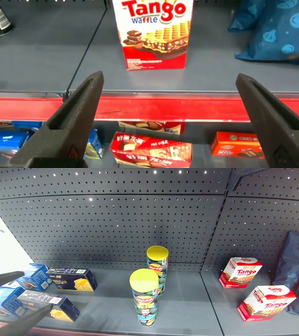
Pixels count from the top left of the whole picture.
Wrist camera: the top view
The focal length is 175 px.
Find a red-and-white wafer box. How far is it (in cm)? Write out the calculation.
Location: (154, 27)
Edge pixels: (117, 28), (190, 28)
Size in pixels = 190 - 117 = 73 px
Actual size ≈ 9.4 cm
Depth = focal length · actual size / size in pixels = 175 · 9.4 / 73 = 22.5 cm
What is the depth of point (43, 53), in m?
0.315
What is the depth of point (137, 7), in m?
0.204
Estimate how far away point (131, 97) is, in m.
0.250
